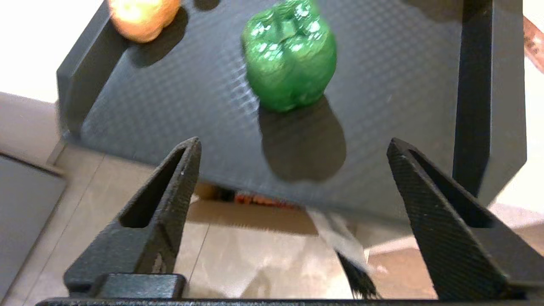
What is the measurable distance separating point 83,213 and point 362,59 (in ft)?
4.07

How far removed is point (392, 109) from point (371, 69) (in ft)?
0.15

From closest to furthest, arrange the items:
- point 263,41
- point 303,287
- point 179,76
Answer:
point 263,41 → point 179,76 → point 303,287

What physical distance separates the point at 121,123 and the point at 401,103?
26.5 centimetres

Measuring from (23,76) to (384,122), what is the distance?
39.2cm

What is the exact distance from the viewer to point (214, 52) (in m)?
0.29

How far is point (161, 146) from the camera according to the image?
24.9 cm

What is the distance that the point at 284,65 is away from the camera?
19.6 centimetres

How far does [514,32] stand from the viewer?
9.38 inches

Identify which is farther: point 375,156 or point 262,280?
point 262,280

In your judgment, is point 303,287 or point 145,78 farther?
point 303,287

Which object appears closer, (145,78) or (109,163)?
(145,78)

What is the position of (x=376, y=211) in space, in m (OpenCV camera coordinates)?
(0.081, 0.046, 0.216)

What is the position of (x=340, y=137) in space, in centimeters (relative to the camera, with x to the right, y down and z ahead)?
(5.8, -1.4, 24.1)

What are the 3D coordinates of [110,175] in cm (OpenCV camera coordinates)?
(-69.1, 9.5, 116.3)

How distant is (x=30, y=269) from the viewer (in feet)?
3.36

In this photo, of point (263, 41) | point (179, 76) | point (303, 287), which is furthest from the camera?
point (303, 287)

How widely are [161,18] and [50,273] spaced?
1164mm

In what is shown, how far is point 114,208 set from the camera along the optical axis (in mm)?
1097

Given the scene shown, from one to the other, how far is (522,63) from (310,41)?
0.18 m

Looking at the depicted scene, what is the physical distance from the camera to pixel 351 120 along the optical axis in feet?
0.81

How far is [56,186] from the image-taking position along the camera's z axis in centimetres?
114.3

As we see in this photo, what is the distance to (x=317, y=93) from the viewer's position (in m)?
0.23
